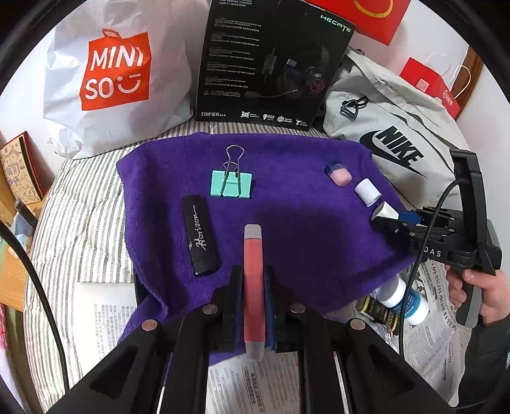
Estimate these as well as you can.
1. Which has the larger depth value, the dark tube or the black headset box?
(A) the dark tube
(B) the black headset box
(B) the black headset box
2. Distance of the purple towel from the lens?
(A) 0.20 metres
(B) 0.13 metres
(A) 0.20 metres
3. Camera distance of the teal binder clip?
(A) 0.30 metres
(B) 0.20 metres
(B) 0.20 metres
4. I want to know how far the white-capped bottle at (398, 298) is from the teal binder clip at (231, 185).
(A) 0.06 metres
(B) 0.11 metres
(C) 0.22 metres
(C) 0.22 metres
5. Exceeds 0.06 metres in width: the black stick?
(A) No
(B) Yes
(A) No
